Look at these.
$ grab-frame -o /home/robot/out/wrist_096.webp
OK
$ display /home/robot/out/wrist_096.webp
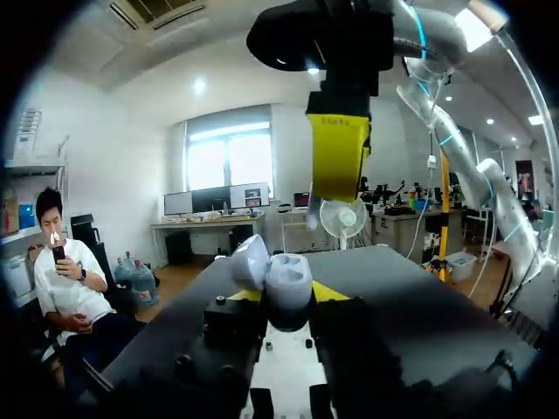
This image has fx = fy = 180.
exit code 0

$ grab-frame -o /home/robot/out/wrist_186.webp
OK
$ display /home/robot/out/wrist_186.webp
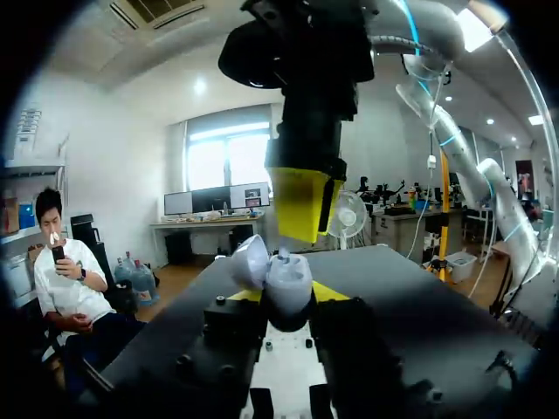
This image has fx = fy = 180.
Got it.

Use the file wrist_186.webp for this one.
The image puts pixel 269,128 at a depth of 2.8 m.
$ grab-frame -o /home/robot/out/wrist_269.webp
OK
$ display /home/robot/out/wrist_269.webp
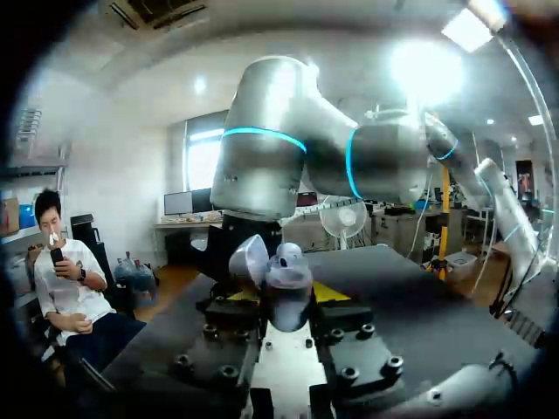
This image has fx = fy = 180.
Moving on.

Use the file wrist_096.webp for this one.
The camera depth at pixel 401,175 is 2.7 m.
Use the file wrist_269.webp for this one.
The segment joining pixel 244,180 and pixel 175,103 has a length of 3.1 m.
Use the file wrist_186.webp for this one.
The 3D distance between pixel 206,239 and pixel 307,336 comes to 3.0 m.
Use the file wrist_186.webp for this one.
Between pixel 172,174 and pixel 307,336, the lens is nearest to pixel 307,336.
